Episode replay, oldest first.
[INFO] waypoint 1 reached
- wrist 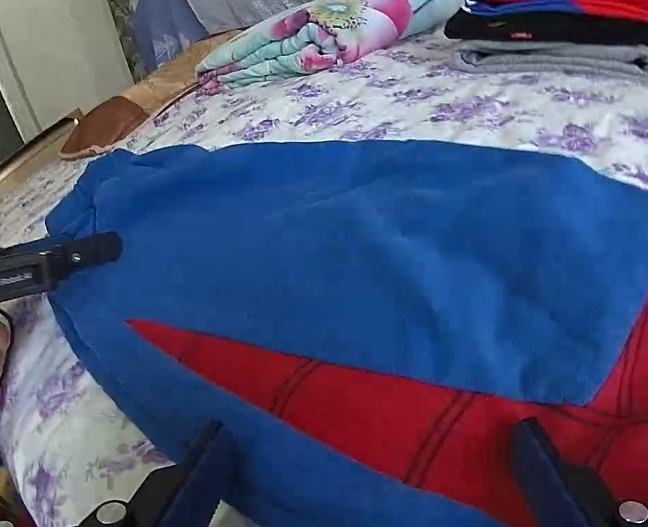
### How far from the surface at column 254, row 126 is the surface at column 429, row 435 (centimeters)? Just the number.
41.2

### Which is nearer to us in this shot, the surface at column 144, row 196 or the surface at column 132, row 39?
surface at column 144, row 196

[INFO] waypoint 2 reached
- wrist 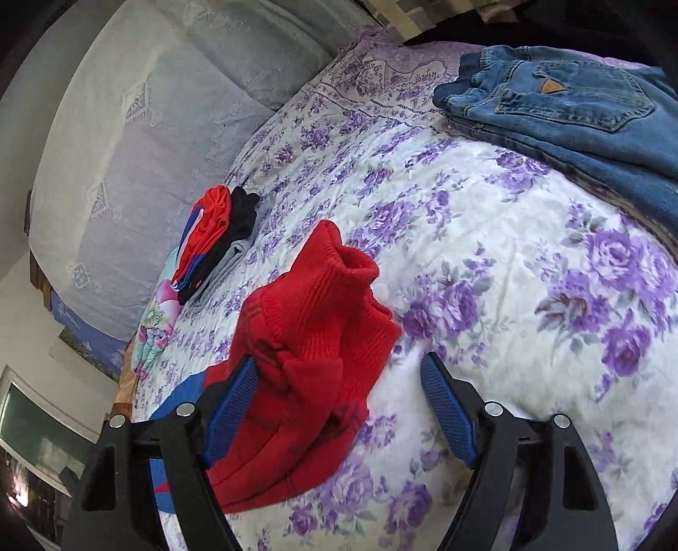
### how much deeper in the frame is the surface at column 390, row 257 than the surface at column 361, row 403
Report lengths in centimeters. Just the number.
4.8

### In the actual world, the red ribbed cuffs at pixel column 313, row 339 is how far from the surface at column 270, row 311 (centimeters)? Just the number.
2.2

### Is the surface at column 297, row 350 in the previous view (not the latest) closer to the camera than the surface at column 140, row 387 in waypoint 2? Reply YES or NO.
YES

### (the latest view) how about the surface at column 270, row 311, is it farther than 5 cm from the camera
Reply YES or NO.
YES

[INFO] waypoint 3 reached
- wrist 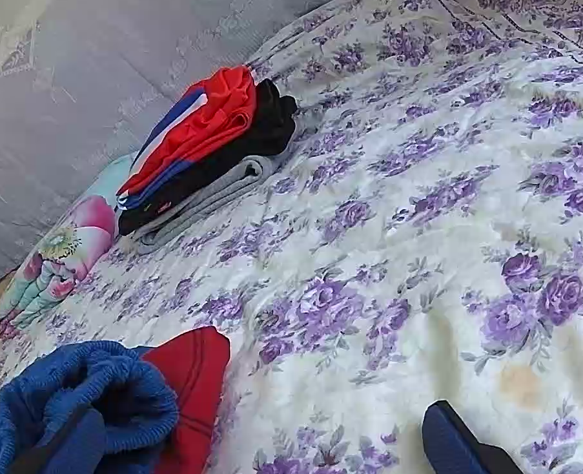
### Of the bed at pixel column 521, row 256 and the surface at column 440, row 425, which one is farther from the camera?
bed at pixel column 521, row 256

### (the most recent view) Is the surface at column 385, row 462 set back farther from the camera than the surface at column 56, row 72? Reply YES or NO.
NO

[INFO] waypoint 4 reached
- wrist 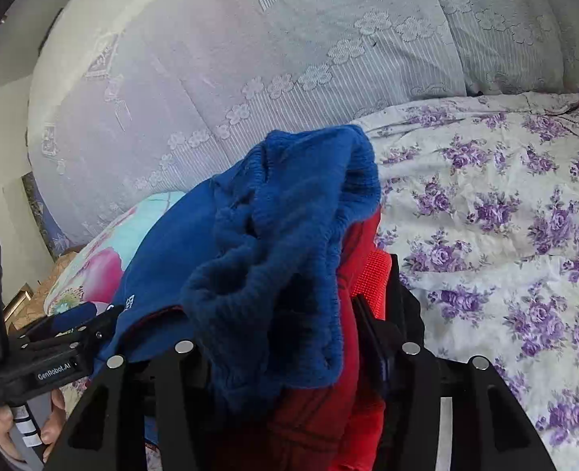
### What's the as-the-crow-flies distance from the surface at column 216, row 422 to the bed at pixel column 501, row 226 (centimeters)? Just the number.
29.2

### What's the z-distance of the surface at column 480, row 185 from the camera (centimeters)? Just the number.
20.8

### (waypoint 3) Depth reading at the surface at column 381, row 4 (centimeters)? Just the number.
60.4

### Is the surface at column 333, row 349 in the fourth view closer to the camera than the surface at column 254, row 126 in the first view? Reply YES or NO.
YES

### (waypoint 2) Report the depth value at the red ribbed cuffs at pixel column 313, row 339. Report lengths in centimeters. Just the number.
10.8

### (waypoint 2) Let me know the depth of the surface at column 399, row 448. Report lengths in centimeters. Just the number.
8.8

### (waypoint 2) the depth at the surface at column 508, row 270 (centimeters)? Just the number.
9.4

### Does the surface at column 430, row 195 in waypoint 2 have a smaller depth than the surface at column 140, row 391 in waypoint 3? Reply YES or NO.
NO

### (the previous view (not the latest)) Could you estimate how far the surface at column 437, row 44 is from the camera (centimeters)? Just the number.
52.3

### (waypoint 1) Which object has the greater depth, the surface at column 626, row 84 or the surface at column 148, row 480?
surface at column 626, row 84

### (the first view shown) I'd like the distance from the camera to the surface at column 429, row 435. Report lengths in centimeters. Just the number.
10.2

